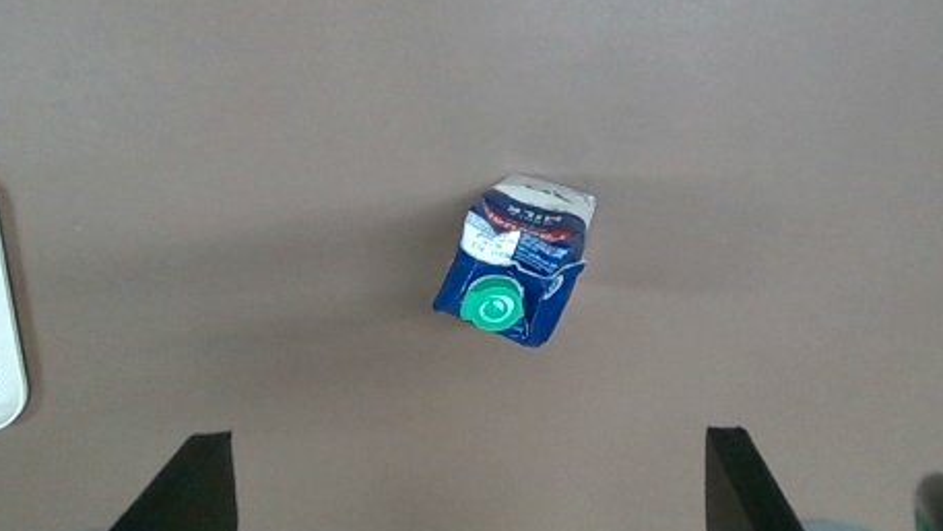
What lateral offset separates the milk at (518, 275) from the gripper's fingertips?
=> 0.011 metres to the right
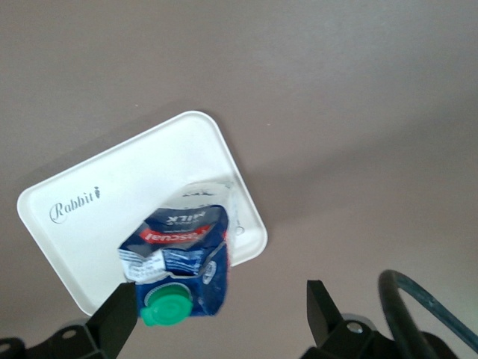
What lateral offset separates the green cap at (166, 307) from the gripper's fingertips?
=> 0.031 metres to the left
